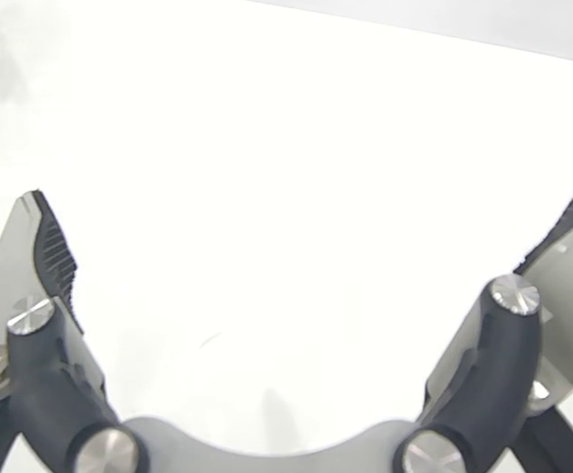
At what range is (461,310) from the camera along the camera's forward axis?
25.4 centimetres

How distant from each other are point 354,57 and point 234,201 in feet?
0.53

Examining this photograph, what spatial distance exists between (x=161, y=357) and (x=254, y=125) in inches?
7.42

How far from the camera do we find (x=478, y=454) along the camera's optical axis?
0.07 metres

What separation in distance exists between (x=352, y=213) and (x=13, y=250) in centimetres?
22.7

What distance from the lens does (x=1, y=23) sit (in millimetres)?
581

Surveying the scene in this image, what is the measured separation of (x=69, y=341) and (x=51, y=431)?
0.02 m

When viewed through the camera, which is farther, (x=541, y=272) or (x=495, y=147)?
(x=495, y=147)

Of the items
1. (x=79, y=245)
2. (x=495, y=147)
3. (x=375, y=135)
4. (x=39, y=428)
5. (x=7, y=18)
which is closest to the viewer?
(x=39, y=428)

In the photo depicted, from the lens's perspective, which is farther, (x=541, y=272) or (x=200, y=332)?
(x=200, y=332)

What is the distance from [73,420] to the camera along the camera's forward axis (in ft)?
0.24

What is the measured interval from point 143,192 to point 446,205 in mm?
239

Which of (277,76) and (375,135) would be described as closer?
(375,135)

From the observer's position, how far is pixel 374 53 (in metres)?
0.35

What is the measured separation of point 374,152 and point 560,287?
0.24 meters

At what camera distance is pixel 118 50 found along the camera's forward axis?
46.4cm

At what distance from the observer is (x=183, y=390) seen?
0.935ft

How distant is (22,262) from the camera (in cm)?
9.7

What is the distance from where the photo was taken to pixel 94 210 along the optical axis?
372 mm

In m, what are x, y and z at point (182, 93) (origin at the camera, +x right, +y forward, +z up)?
(-0.102, 0.403, 0.136)

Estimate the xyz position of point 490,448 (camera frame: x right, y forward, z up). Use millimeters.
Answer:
(30, 68, -31)

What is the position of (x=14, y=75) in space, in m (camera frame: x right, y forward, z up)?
(-0.338, 0.504, 0.195)

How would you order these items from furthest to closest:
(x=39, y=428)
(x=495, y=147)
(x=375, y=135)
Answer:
(x=375, y=135) → (x=495, y=147) → (x=39, y=428)
